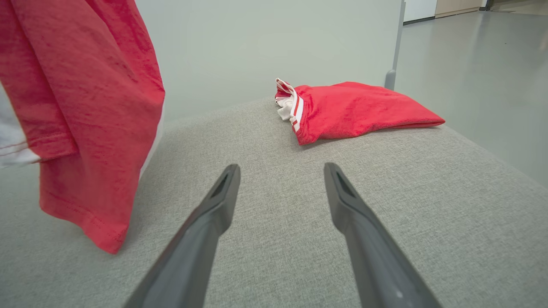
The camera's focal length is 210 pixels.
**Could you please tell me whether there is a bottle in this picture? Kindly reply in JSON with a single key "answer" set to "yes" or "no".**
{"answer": "no"}

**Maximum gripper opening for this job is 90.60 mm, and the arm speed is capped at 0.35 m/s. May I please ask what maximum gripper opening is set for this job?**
The maximum gripper opening is set to 90.60 mm.

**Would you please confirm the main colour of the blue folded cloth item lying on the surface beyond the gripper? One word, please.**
Red

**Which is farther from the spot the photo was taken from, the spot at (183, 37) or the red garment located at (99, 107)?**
spot at (183, 37)

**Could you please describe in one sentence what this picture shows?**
Two dark gripper fingers reach over a grey, fabric-like surface where a red cloth item with white trim lies near a pale panel, while more red fabric with a white section appears at the left.

